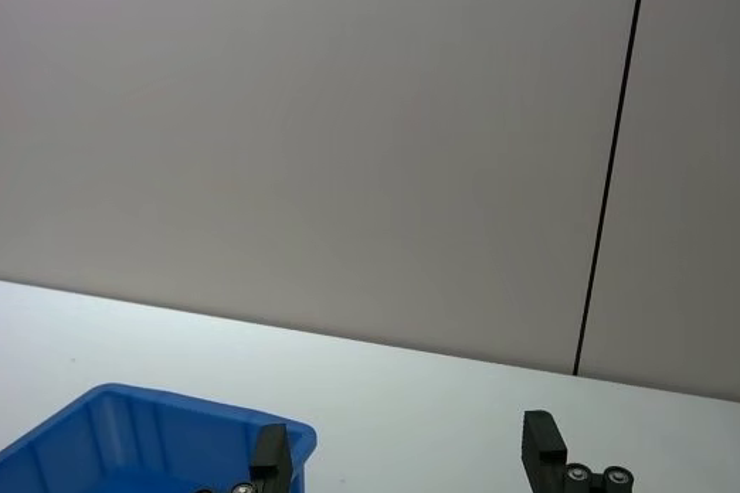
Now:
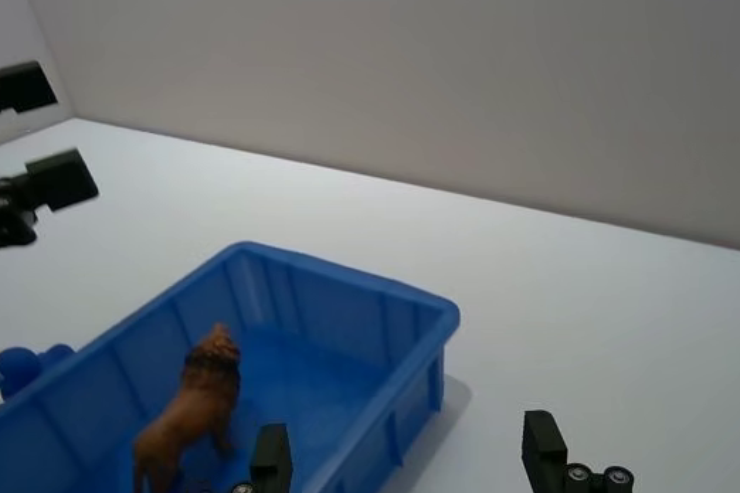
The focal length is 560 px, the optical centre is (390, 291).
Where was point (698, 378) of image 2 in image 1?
[518, 477]
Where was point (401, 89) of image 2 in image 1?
[258, 244]
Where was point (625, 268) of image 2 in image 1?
[457, 390]
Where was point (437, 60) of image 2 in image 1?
[289, 220]
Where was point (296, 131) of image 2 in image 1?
[157, 279]
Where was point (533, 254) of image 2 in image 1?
[380, 383]
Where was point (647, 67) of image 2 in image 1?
[456, 229]
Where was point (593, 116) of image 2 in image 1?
[420, 267]
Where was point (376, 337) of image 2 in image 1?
[240, 466]
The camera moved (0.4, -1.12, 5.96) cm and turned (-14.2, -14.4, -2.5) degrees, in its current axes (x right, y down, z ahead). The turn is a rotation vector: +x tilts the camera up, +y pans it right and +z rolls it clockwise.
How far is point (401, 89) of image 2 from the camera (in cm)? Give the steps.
Match in image 1: (258, 244)
Lens distortion: small
Without the rotation = (258, 244) rotated by (14.2, 14.4, 2.5) degrees = (404, 98)
Parallax in y = 98 − 89 = 9 px, too small to triangulate
Depth by eye ≈ 55.9 cm
